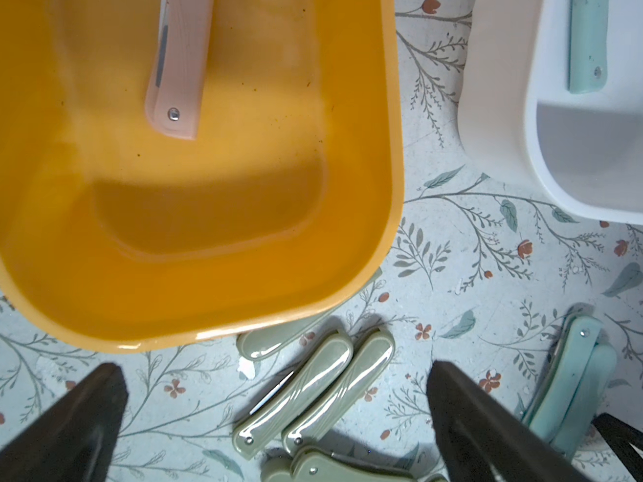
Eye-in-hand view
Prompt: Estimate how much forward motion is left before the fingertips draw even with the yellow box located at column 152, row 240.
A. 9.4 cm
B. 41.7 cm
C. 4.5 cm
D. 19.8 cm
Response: A.

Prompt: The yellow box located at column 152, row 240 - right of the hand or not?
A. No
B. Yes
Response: A.

